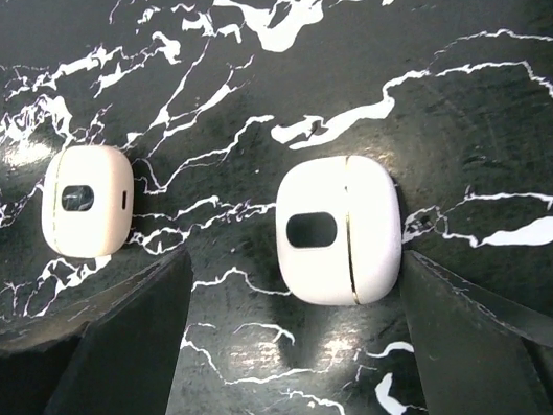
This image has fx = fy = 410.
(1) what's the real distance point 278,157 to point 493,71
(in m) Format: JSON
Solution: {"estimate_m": 0.089}
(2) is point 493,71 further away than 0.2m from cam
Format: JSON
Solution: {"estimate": false}
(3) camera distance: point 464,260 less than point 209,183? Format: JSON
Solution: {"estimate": true}
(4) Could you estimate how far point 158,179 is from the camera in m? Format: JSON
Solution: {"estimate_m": 0.201}
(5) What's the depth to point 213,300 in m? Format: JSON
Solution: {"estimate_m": 0.183}
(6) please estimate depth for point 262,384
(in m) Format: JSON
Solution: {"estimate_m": 0.170}
